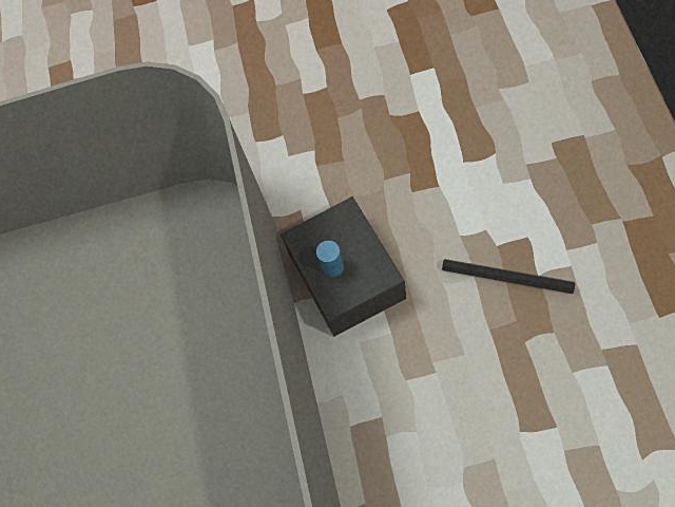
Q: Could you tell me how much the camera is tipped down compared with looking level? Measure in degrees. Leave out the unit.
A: 66
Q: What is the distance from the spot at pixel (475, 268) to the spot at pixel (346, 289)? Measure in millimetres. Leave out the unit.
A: 88
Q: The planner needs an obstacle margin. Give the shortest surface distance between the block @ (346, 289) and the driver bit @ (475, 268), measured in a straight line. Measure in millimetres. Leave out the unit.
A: 30
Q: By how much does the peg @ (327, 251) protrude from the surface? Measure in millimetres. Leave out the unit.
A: 25
